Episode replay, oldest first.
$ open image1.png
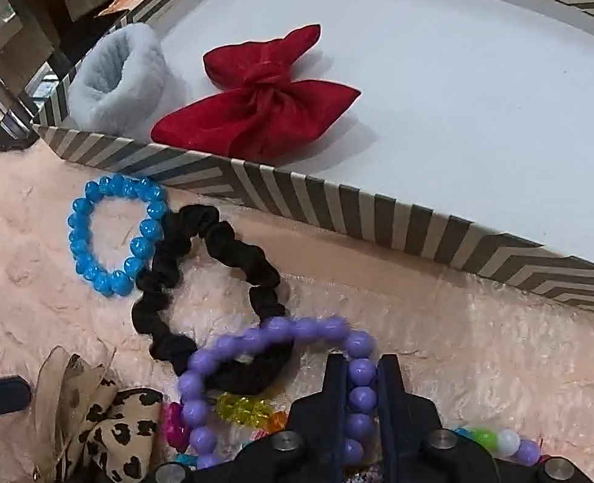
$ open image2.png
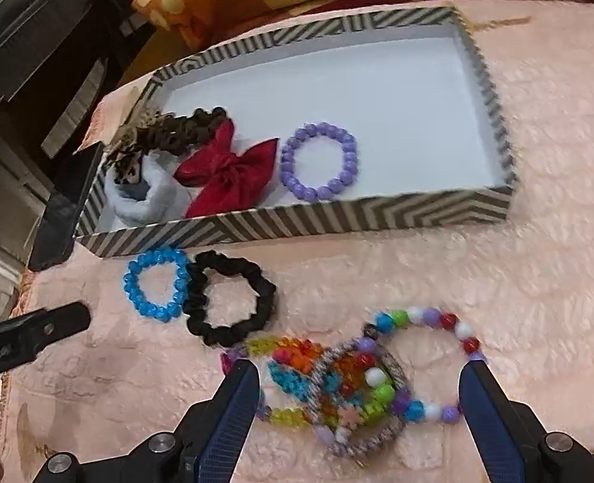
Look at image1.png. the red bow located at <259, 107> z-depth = 152 millimetres
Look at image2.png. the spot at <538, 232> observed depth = 193 millimetres
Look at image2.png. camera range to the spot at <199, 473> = 67 millimetres
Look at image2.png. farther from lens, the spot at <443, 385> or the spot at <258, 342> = The spot at <258, 342>
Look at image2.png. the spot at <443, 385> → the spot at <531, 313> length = 62 millimetres
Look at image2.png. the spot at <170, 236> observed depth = 256 millimetres
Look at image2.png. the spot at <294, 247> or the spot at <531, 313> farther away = The spot at <294, 247>
